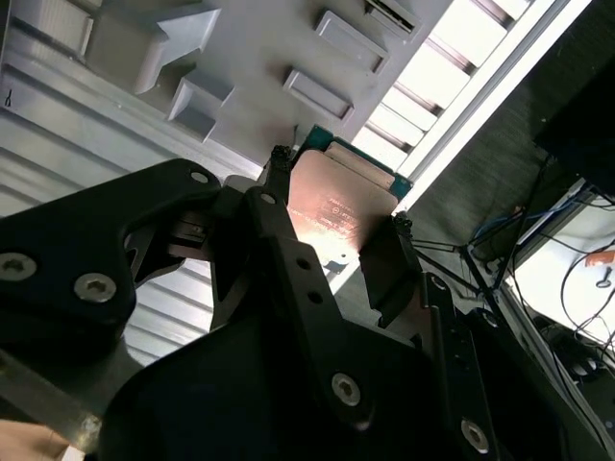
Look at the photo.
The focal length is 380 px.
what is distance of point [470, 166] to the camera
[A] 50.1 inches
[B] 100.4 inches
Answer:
A
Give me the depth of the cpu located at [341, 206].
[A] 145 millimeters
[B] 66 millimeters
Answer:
A
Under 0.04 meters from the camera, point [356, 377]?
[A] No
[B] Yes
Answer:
A
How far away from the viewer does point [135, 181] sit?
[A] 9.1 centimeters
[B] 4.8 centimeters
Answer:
A
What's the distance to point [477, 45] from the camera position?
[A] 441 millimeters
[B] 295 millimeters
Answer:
B
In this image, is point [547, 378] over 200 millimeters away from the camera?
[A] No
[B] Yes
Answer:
A
